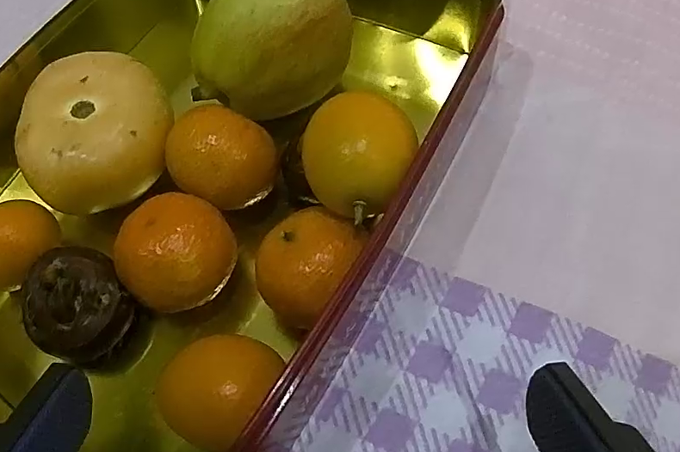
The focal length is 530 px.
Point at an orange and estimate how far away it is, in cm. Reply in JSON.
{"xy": [176, 247], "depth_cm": 16.3}
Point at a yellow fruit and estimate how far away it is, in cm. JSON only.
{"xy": [13, 232], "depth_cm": 17.8}
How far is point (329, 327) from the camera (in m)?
0.131
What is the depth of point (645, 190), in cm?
18.9
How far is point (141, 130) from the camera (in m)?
0.181
